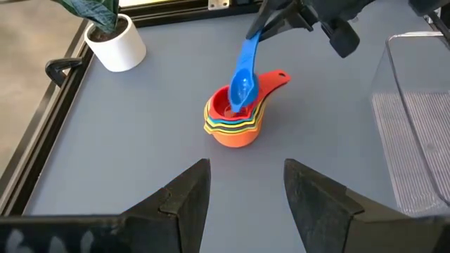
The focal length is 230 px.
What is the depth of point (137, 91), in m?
0.444
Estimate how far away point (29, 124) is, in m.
1.588
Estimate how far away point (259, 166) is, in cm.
33.3
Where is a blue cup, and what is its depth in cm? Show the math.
Location: (242, 83)
Opposite edges: (242, 110), (245, 40)
Size in pixels = sqrt((245 - 242)**2 + (110 - 40)**2) = 70 px
Physical size ~ 9.3 cm
Depth = focal length * physical size / size in pixels = 230 * 9.3 / 70 = 30.6 cm
